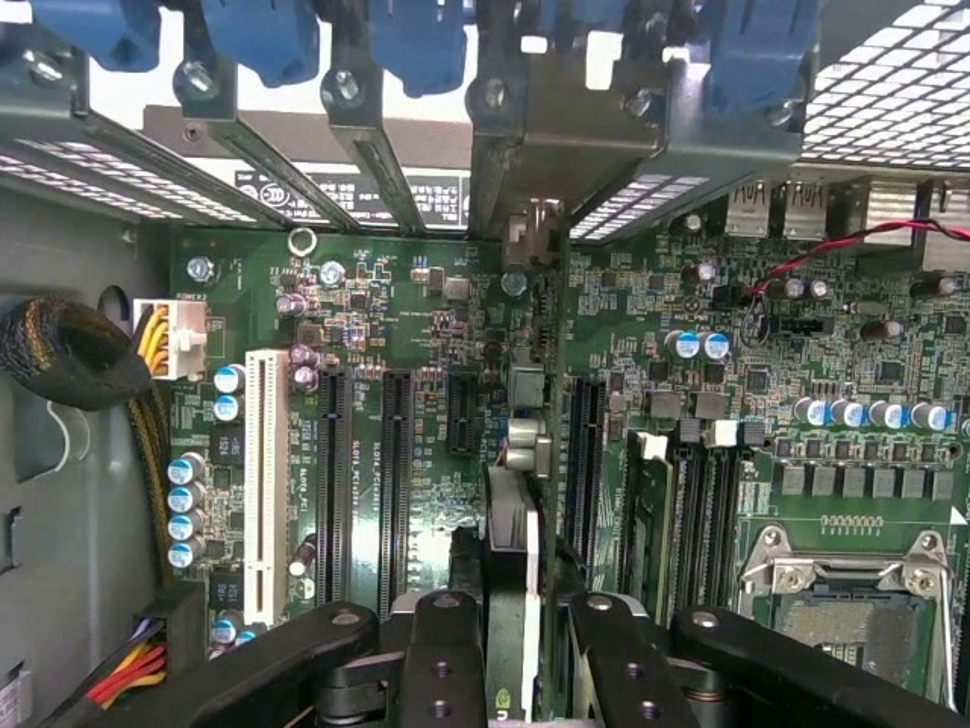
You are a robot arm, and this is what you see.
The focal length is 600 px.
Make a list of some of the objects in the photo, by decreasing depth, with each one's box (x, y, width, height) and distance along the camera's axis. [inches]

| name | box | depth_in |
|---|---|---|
| black PCIe slot | [703, 447, 38, 161] | 8.0 |
| green motherboard | [171, 231, 799, 470] | 7.8 |
| black PCIe slot | [315, 370, 35, 234] | 7.8 |
| black PCIe slot | [673, 446, 36, 162] | 7.7 |
| black PCIe slot | [377, 372, 35, 247] | 7.7 |
| black PCIe slot | [447, 375, 30, 82] | 7.6 |
| black PCIe slot | [565, 378, 41, 201] | 7.5 |
| white PCI slot | [242, 349, 46, 277] | 7.2 |
| black power connector | [135, 581, 73, 97] | 7.2 |
| white power connector | [133, 299, 75, 82] | 6.8 |
| red wire | [88, 657, 77, 47] | 6.1 |
| black sleeved cable | [0, 297, 171, 287] | 5.2 |
| blue plastic clip | [368, 0, 99, 97] | 2.9 |
| blue plastic clip | [32, 0, 129, 73] | 2.8 |
| blue plastic clip | [700, 0, 118, 115] | 2.8 |
| blue plastic clip | [202, 0, 118, 88] | 2.8 |

